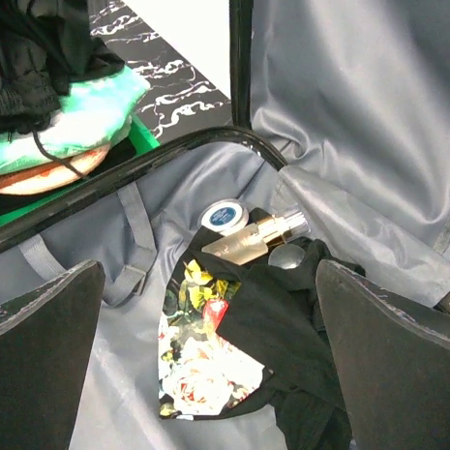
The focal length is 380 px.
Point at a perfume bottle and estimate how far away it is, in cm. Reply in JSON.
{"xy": [253, 239], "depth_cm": 41.6}
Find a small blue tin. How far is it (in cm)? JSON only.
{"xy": [224, 215], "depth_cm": 46.7}
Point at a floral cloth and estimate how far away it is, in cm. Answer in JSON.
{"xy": [209, 373], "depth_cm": 37.7}
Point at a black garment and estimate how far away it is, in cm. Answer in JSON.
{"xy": [296, 319], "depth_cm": 35.0}
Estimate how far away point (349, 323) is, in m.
0.11
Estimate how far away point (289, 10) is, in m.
0.39
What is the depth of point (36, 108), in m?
0.41
